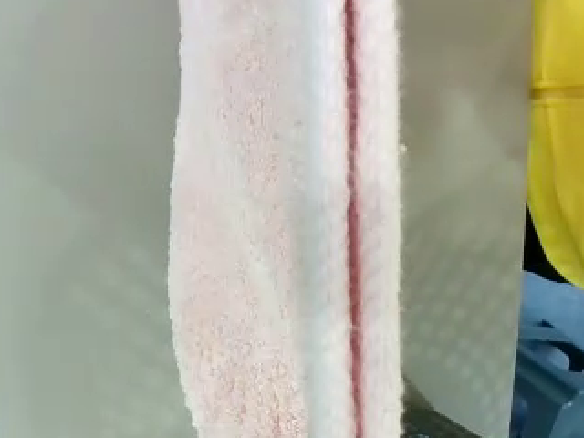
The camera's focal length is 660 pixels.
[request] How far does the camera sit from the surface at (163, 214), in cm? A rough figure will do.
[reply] roughly 48 centimetres
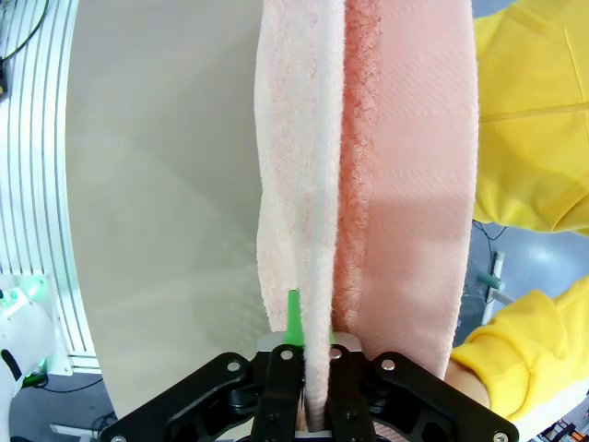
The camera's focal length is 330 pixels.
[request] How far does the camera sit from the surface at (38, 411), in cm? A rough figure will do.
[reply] roughly 130 centimetres
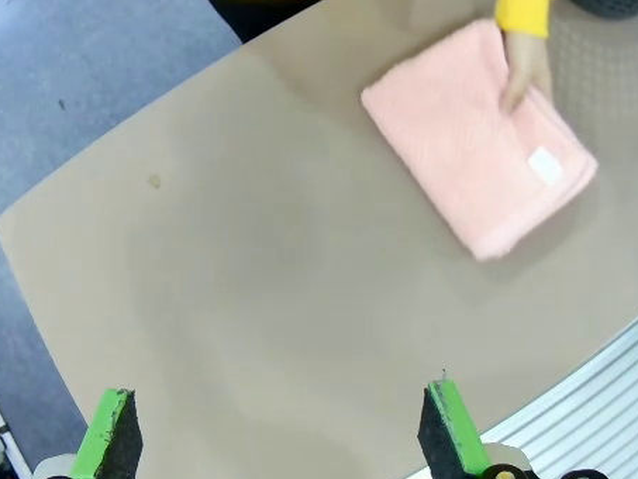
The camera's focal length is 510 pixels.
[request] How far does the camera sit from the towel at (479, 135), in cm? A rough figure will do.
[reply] roughly 58 centimetres
